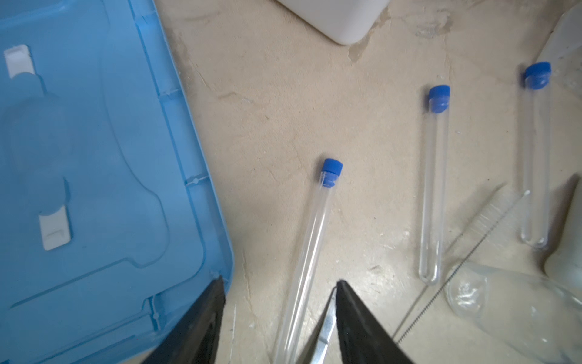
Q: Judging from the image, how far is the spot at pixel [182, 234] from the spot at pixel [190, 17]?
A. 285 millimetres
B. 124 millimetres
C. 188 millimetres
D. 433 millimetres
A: C
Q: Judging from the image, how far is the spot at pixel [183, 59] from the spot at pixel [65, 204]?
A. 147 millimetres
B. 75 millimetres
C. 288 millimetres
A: A
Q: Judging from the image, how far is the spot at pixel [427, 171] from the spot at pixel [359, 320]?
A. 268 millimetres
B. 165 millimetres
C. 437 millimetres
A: B
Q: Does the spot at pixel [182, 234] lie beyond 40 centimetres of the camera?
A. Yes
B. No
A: B
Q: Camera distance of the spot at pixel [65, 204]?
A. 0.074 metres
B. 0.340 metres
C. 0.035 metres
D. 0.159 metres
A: D
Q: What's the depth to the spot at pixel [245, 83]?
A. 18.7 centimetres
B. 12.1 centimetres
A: A
